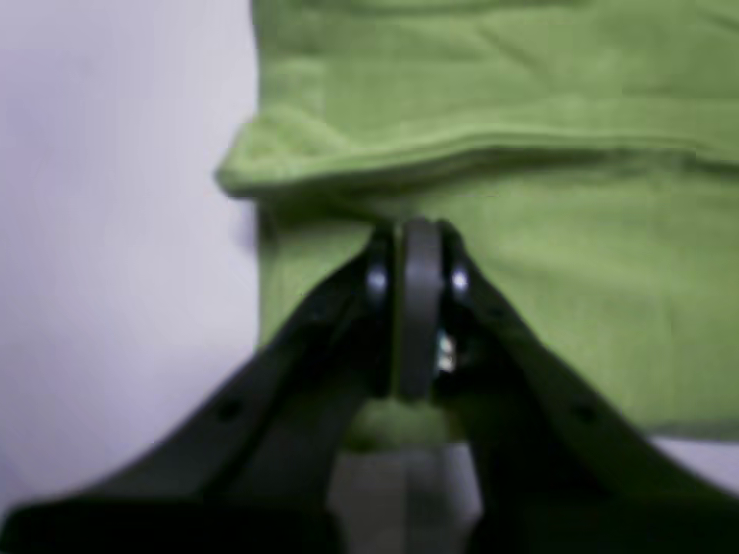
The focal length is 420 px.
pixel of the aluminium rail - Aluminium rail not visible.
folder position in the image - Can't see any folder.
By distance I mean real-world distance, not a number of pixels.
dist the spot at (106, 451) to the spot at (147, 51) - 5.4 inches.
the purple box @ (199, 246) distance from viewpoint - No purple box in this image.
